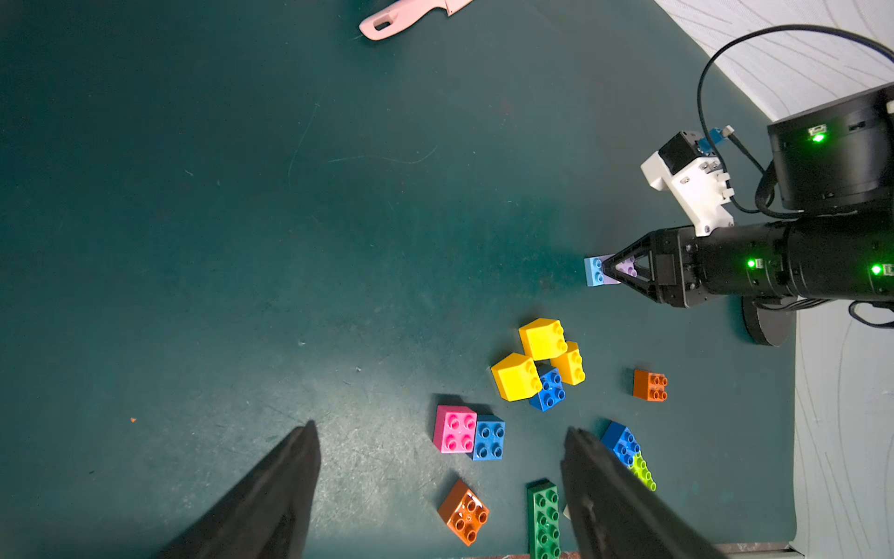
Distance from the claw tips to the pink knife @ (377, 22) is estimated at 12.6 inches.
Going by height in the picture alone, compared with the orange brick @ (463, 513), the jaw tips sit higher.
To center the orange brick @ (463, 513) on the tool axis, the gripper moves 0.7 inches right and 8.1 inches down.
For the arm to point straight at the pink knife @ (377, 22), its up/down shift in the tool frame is 5.9 inches up.
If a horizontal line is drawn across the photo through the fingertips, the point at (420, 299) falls above it.
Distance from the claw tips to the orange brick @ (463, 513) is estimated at 8.9 inches.
